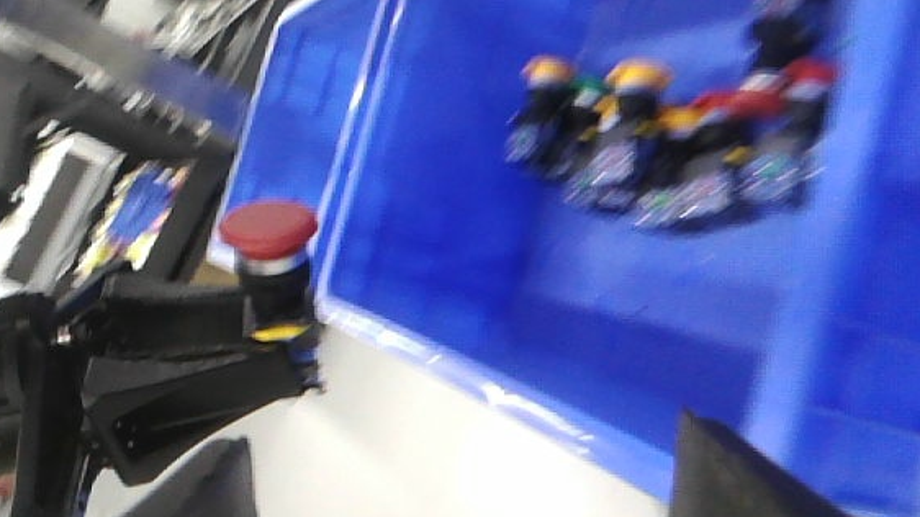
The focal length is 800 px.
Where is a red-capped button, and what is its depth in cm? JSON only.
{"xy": [264, 229], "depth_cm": 30.6}
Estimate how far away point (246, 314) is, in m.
0.317
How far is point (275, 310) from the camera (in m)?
0.312
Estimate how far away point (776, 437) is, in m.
0.226
